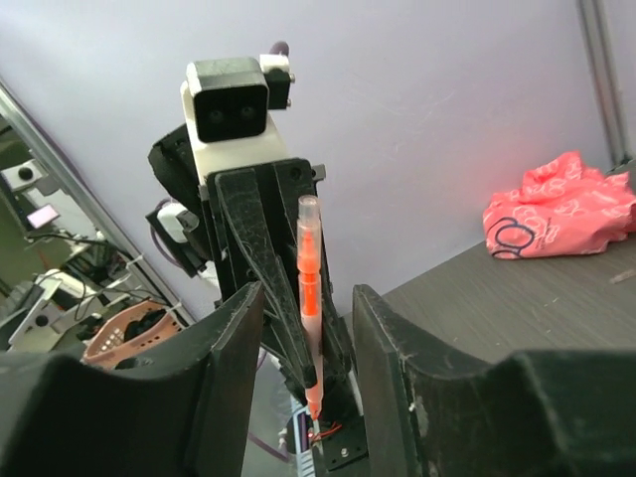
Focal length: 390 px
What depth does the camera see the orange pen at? 16 cm
